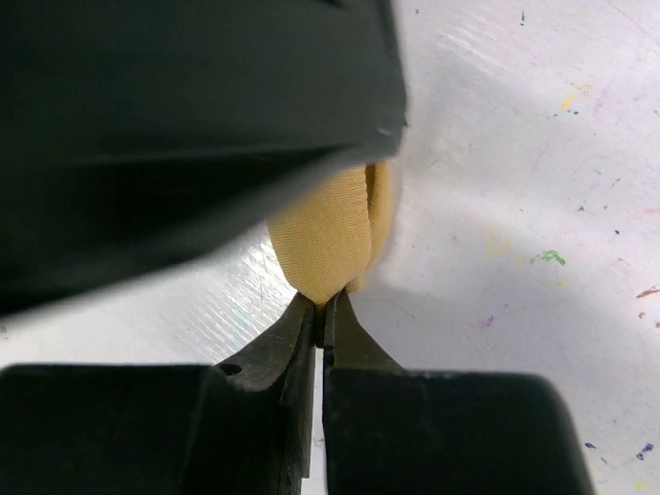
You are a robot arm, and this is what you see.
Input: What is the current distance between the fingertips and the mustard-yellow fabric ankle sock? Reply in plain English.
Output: roughly 1.3 in
